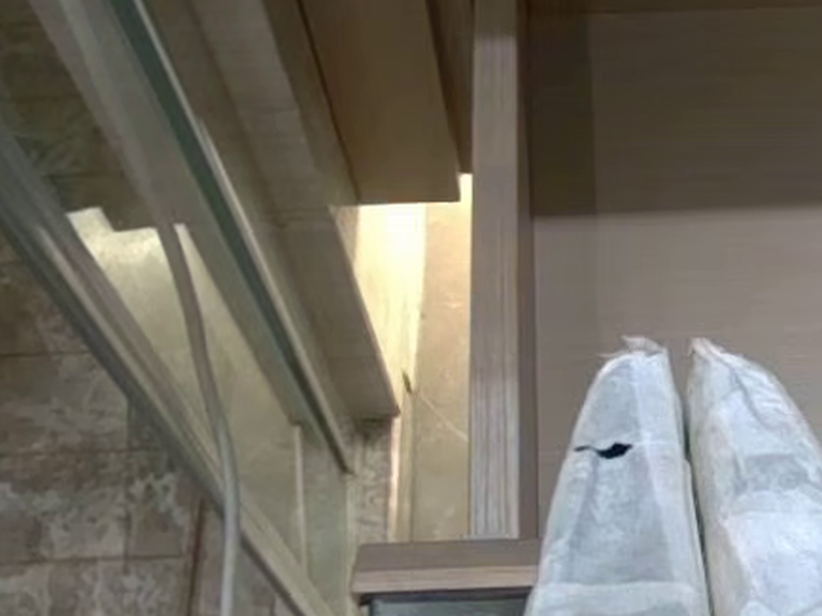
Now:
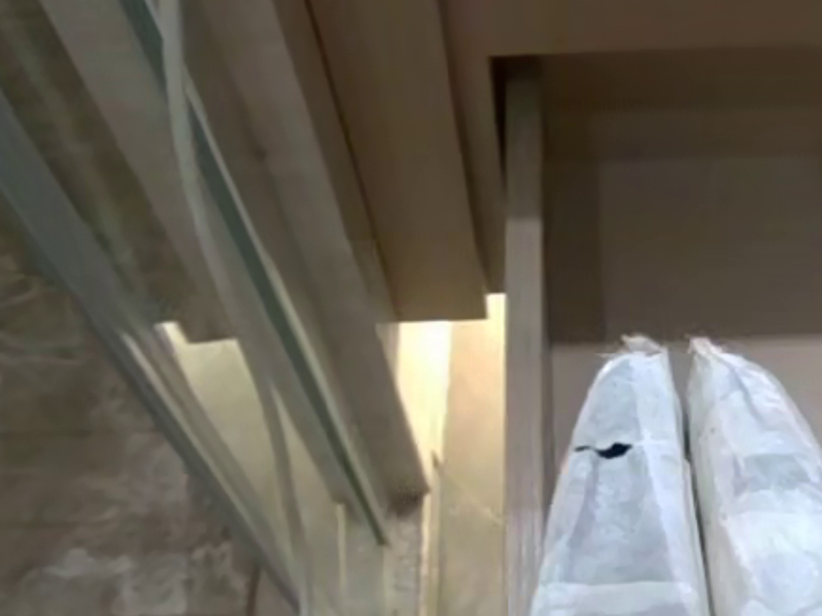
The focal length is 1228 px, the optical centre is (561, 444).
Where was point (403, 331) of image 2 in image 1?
[362, 215]
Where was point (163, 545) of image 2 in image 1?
[98, 477]
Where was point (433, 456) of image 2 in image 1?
[404, 377]
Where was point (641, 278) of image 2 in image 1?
[639, 143]
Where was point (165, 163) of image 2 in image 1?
out of view
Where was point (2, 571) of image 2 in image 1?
out of view
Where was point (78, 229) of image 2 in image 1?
out of view
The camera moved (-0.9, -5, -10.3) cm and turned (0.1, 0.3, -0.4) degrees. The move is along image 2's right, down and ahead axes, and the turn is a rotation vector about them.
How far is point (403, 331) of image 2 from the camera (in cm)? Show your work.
Same point in image 1: (362, 215)
Lens distortion: small
Corrected for the turn = (362, 215) rotated by (-0.1, -0.3, 0.4) degrees = (357, 216)
Disparity in y = 216 - 331 = -115 px
Pixels from centre = 216 - 444 = -228 px
Depth = (focal length · move down - pixels from centre · move ahead) / disparity = (1228 · (-5) - (-228) · (-10.3)) / (-115) = (-6140 - 2348.4) / (-115) = -8488.4 / (-115) = 73.8 cm
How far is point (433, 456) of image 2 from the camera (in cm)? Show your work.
Same point in image 1: (404, 377)
Lens distortion: small
Corrected for the turn = (404, 377) rotated by (-0.1, -0.3, 0.4) degrees = (398, 378)
Disparity in y = 378 - 456 = -78 px
Pixels from centre = 378 - 444 = -66 px
Depth = (focal length · move down - pixels from centre · move ahead) / disparity = (1228 · (-5) - (-66) · (-10.3)) / (-78) = (-6140 - 679.8) / (-78) = -6819.8 / (-78) = 87.4 cm
